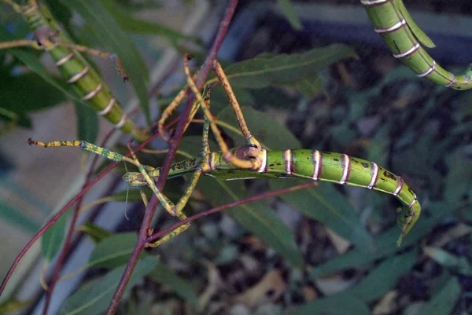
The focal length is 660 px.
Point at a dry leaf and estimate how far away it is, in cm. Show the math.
Location: (263, 290)
Endpoints: (237, 302), (282, 279)
Span in the image = √((282 − 237)² + (302 − 279)²) = 51 px
Physical span ≈ 3.8 cm
Distance from the camera = focal length × physical span / span in the image = 660 × 3.8 / 51 = 49.2 cm
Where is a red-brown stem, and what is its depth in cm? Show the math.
Location: (228, 206)
Endpoints: (146, 239), (313, 181)
Span in the image = √((313 − 146)² + (239 − 181)²) = 177 px
Physical span ≈ 7.6 cm
Distance from the camera = focal length × physical span / span in the image = 660 × 7.6 / 177 = 28.3 cm
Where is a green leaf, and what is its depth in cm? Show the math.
Location: (284, 67)
Endpoints: (210, 80), (353, 52)
Span in the image = √((353 − 210)² + (80 − 52)²) = 146 px
Physical span ≈ 8.0 cm
Distance from the camera = focal length × physical span / span in the image = 660 × 8.0 / 146 = 36.2 cm
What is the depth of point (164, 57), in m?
0.65
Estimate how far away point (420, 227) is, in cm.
41.7
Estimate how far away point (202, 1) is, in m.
0.66
